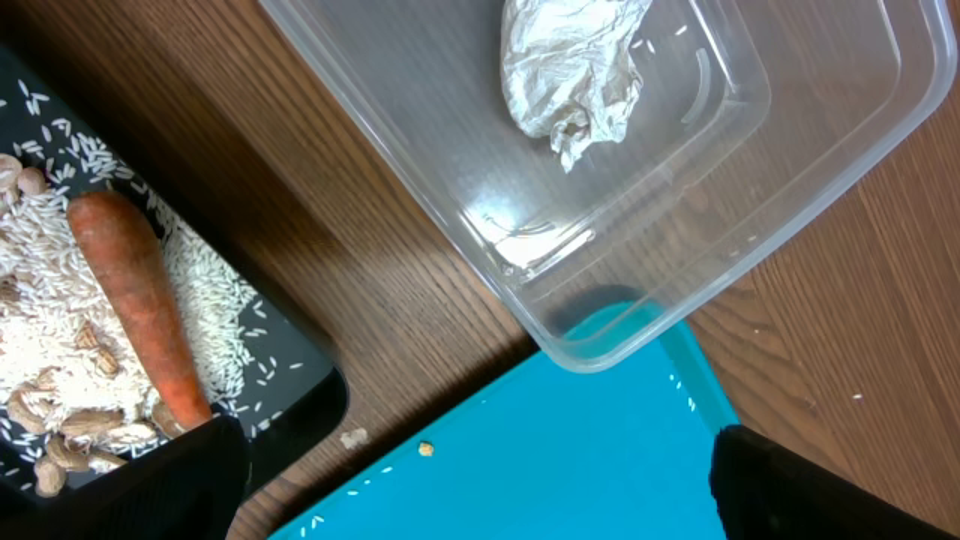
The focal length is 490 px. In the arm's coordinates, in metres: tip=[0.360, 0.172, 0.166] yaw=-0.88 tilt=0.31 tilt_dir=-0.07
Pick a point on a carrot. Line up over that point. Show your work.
Carrot: pixel (138, 302)
Spot straight below the gripper: (411, 260)
Offset right in the picture ~ -0.120 m
Offset up in the picture ~ -0.009 m
Picture right, in the arm's axes = (cos(yaw), sin(yaw)) = (cos(-0.88), sin(-0.88)) = (0.637, -0.771)
Picture up, in the arm's axes = (-sin(yaw), cos(yaw)) = (0.771, 0.637)
Move = offset right * picture right + offset up * picture up = -0.120 * (0.637, -0.771) + (-0.009) * (0.771, 0.637) = (-0.083, 0.087) m
Goal = tip + move = (0.360, 0.172) + (-0.083, 0.087) = (0.277, 0.259) m
Distance to move = sqrt((-0.083)**2 + 0.087**2) = 0.120 m
Lined up already (within 0.02 m)? 0.120 >= 0.02, so no
